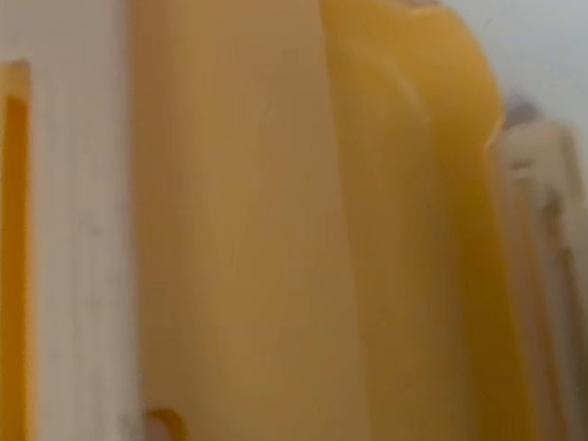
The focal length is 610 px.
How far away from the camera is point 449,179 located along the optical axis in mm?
171

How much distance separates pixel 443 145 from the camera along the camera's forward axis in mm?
171

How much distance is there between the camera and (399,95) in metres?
0.163

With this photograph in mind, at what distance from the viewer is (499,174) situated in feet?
0.574

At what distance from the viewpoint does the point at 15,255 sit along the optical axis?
0.229 feet
